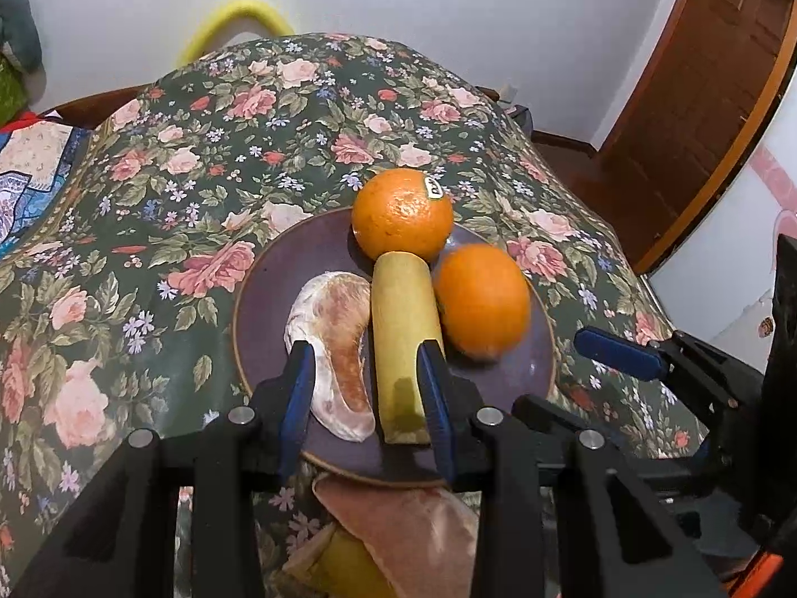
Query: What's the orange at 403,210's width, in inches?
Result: approximately 2.5 in
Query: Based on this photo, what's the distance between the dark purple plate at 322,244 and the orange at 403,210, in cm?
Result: approximately 5.9 cm
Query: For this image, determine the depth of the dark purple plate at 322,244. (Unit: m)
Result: approximately 0.229 m
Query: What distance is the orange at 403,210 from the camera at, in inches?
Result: approximately 8.1 in
